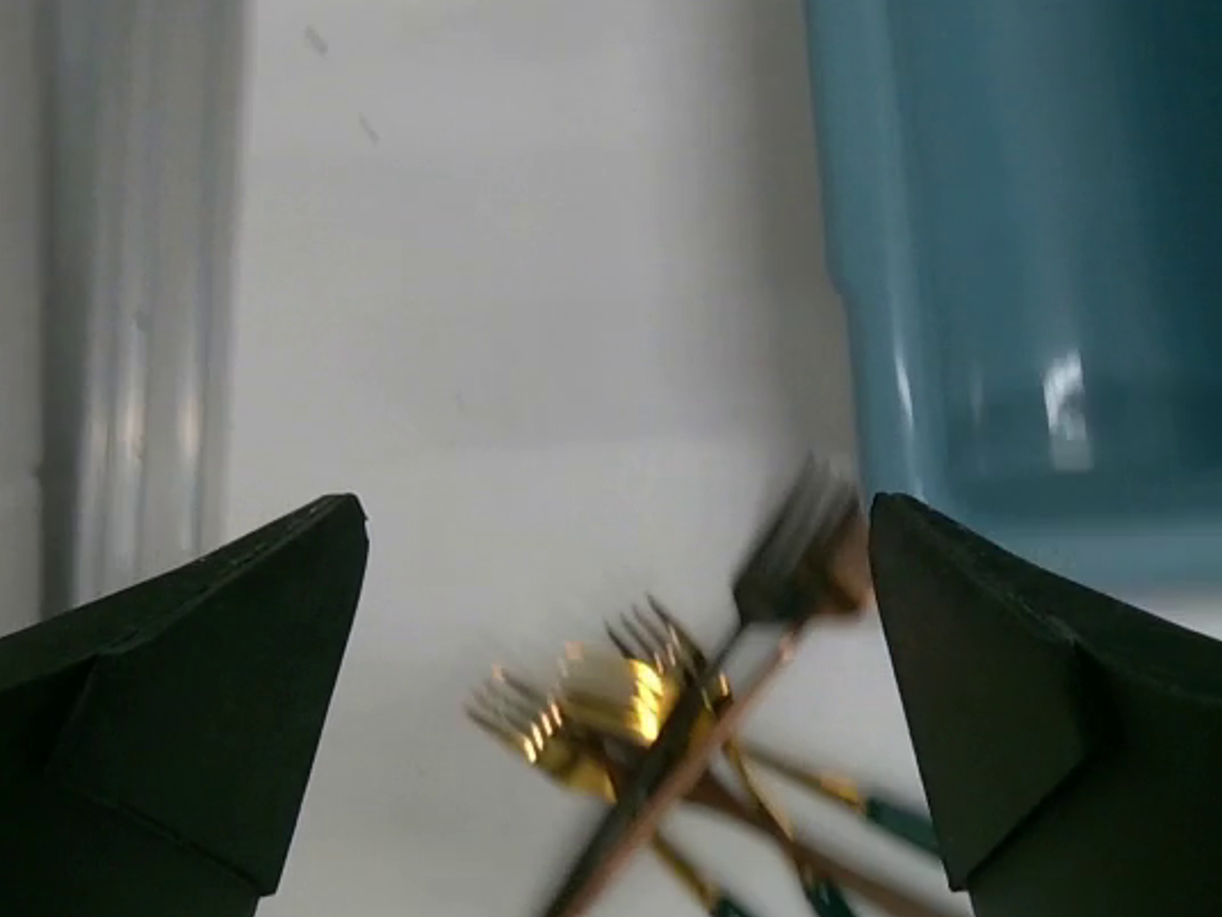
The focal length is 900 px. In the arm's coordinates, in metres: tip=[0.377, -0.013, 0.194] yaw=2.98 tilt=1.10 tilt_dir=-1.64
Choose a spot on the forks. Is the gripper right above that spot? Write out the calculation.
Forks: pixel (662, 705)
Spot straight below the gripper: (723, 557)
Offset right in the picture ≈ -0.023 m
Offset up in the picture ≈ -0.051 m
Picture right, in the arm's axes = (cos(yaw), sin(yaw)) = (cos(2.98), sin(2.98)) = (-0.987, 0.161)
Picture up, in the arm's axes = (-sin(yaw), cos(yaw)) = (-0.161, -0.987)
Move = offset right × picture right + offset up × picture up = -0.023 × (-0.987, 0.161) + (-0.051) × (-0.161, -0.987) = (0.031, 0.047) m
Target = tip + move = (0.377, -0.013) + (0.031, 0.047) = (0.408, 0.034) m
Length of the move = √(0.031² + 0.047²) = 0.056 m
Lined up (within 0.02 m)? 0.056 ≥ 0.02, so no
